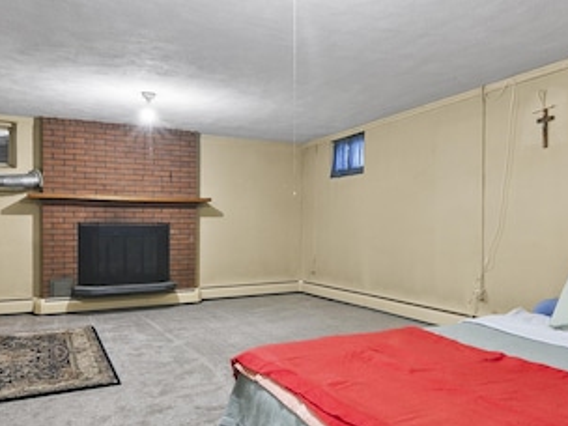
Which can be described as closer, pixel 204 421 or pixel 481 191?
pixel 204 421

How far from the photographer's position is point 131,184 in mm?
7190

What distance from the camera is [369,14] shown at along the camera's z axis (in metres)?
3.19

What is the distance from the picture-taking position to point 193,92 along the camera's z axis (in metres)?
5.32

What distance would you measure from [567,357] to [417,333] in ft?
2.58

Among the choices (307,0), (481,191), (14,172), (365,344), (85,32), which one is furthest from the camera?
(14,172)

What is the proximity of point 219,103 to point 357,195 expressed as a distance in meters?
2.19

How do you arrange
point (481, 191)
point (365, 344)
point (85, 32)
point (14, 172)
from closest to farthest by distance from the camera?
point (365, 344) < point (85, 32) < point (481, 191) < point (14, 172)

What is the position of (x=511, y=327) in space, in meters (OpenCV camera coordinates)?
(1.40, 0.71, 2.85)

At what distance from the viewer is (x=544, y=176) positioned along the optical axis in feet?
13.0

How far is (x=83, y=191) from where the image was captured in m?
6.94

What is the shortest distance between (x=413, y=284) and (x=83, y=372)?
3448mm

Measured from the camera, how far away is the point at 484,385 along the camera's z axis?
1.79 metres

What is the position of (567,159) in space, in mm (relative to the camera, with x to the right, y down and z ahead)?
(2331, -442, 3781)

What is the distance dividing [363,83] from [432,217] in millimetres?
1674

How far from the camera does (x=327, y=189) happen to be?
7.47 metres

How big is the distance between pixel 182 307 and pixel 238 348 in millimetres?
2593

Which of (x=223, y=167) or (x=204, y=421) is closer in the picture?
(x=204, y=421)

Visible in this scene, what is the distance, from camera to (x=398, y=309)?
5803 mm

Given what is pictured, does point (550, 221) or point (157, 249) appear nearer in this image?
point (550, 221)

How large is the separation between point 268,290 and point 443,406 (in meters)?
6.45

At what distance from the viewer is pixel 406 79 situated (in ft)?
15.0

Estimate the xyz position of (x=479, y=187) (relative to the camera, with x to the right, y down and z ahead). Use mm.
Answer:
(1942, -251, 4679)
